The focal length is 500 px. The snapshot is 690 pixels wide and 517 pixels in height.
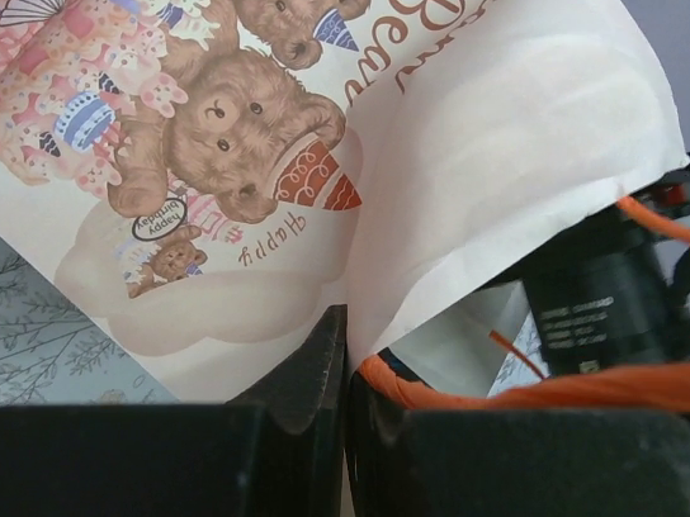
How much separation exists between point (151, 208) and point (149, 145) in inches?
0.80

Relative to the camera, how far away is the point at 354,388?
0.091m

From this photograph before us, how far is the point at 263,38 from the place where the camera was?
0.166m

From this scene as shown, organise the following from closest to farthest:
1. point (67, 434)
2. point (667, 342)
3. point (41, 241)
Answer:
point (67, 434), point (41, 241), point (667, 342)

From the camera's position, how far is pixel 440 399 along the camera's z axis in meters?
0.081

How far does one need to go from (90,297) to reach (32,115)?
6.0cm

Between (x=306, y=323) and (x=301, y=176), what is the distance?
0.158ft

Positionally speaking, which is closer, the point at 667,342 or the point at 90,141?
the point at 90,141

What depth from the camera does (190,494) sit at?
0.030 metres

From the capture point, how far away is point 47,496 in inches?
1.18

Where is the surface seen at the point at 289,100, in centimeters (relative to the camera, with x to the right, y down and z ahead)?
(-1.8, -5.2, 16.6)

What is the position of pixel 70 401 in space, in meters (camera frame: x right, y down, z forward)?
(-0.159, 0.083, 0.288)

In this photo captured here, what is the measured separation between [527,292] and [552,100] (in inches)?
3.66

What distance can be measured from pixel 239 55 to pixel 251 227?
5.7cm

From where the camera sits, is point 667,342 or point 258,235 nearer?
point 258,235

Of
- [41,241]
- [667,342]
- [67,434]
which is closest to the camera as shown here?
[67,434]

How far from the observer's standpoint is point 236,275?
16.0 cm

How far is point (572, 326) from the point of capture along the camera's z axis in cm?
19.5

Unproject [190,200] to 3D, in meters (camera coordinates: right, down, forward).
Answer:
(-0.049, -0.018, 0.160)

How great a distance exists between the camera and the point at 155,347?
0.156 meters

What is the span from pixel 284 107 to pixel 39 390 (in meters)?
0.227

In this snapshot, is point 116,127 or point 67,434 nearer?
point 67,434

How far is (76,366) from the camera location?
291 millimetres
